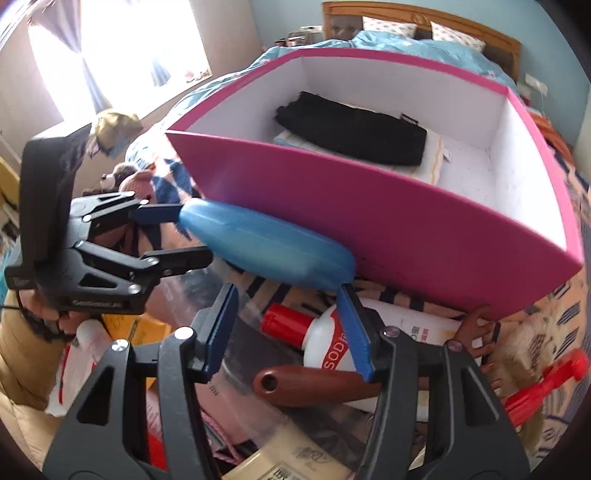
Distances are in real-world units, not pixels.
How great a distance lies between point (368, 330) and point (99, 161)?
217.6cm

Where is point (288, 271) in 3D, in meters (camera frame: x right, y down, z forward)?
(0.001, 0.023, 0.128)

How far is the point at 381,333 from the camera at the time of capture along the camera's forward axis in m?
0.07

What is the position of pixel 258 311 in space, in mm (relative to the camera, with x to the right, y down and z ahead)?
(-21, 62, 168)

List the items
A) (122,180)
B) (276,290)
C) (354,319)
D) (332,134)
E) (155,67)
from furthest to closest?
(155,67) → (122,180) → (332,134) → (276,290) → (354,319)

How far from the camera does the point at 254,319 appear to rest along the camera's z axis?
0.519 feet

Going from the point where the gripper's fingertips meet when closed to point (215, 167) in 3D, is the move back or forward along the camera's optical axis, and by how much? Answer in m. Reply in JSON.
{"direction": "forward", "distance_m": 0.020}

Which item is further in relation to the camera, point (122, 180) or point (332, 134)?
point (122, 180)

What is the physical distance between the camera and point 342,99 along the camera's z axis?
288mm

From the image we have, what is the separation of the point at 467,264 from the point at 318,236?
0.09 m

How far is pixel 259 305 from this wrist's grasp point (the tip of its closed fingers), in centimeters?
5.2

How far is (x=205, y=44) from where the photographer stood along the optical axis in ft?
5.28

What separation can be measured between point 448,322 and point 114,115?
7.353 ft

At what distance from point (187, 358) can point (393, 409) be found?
0.07 metres

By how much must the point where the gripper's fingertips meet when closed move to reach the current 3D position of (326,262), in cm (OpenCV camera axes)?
(2.1, -1.9, -0.5)

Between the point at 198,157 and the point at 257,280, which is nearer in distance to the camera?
the point at 198,157

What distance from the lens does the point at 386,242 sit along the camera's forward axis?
111 millimetres

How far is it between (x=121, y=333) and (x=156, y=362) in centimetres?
11.6

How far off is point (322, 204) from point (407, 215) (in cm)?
4.5

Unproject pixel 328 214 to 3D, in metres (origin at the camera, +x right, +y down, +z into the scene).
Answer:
(0.023, -0.009, 0.121)

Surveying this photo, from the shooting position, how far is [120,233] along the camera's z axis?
224mm

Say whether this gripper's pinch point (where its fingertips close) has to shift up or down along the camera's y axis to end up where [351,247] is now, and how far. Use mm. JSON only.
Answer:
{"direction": "up", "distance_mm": 27}

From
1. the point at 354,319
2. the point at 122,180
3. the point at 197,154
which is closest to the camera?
the point at 354,319

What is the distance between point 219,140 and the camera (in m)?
0.12

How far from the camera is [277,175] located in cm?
11.9

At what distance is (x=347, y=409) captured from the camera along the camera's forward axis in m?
0.11

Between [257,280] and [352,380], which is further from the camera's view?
[257,280]
